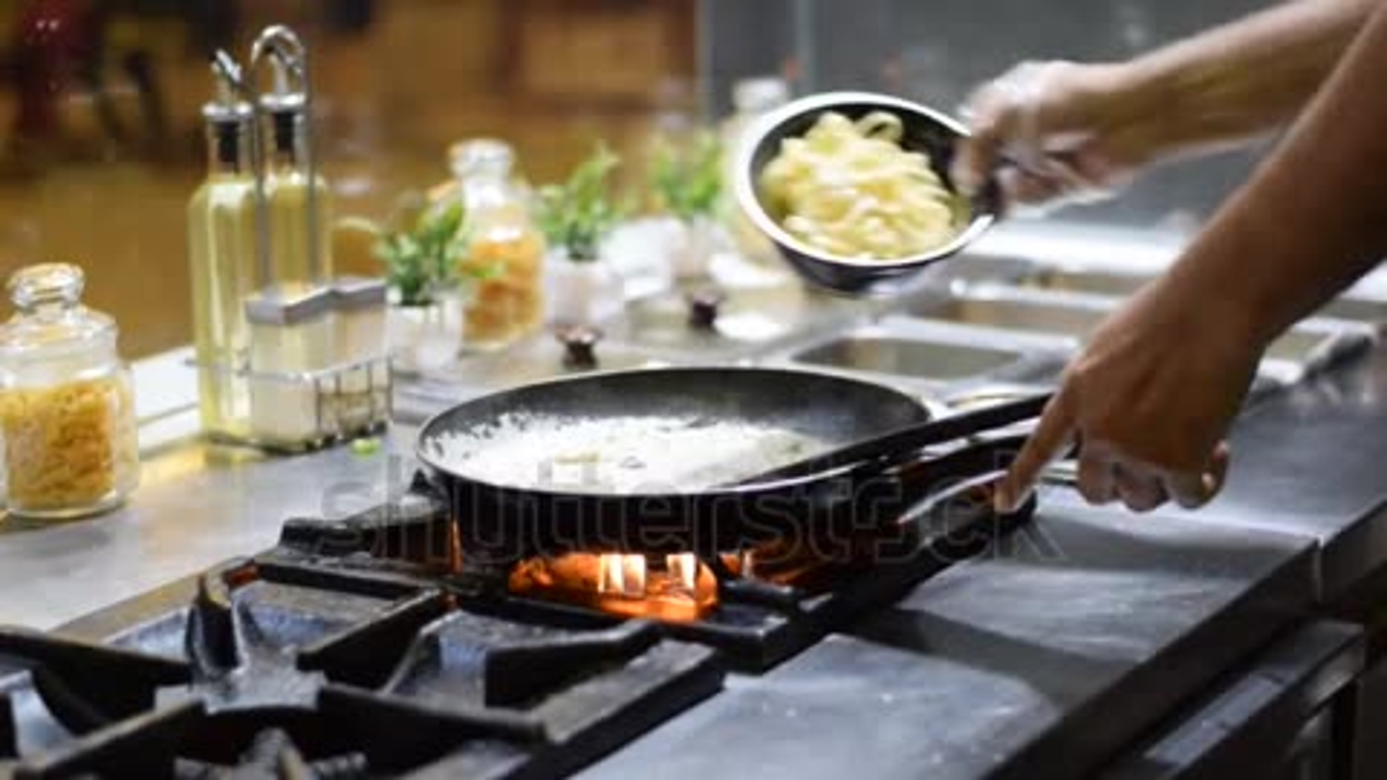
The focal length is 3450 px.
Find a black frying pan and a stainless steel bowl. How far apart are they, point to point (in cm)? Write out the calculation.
Black frying pan: pixel (703, 507), depth ≈ 190.3 cm
Stainless steel bowl: pixel (914, 137), depth ≈ 229.5 cm
Gap in the image plane ≈ 27.3 cm
Depth gap = 229.5 - 190.3 = 39.2 cm
Total distance = √(gap in the image plane² + depth gap²) = √(27.3² + 39.2²) = 47.8 cm
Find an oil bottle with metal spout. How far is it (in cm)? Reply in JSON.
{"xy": [223, 258], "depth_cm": 228.7}
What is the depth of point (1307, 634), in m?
2.027
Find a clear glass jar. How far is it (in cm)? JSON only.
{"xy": [498, 247], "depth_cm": 247.8}
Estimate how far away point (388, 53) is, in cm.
263.2
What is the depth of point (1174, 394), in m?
1.828
